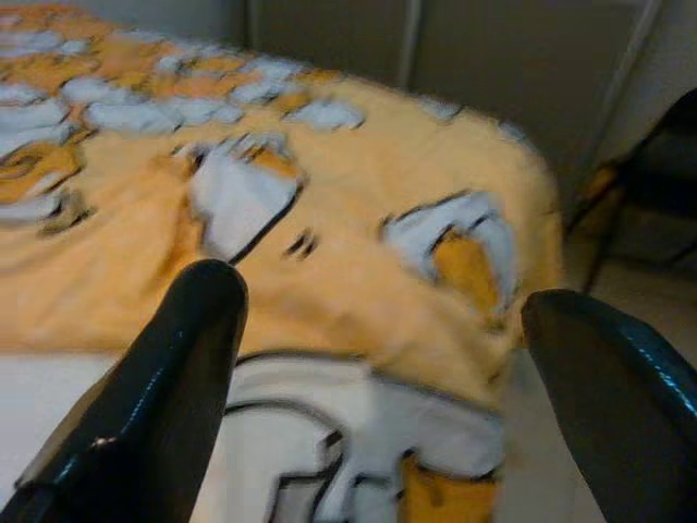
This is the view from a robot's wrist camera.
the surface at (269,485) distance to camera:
0.231 m.
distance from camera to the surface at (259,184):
0.343 m.
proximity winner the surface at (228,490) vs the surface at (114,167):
The surface at (228,490).
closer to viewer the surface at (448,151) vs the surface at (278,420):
The surface at (278,420).
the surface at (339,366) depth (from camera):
0.283 m.
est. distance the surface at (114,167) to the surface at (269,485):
0.372 m.
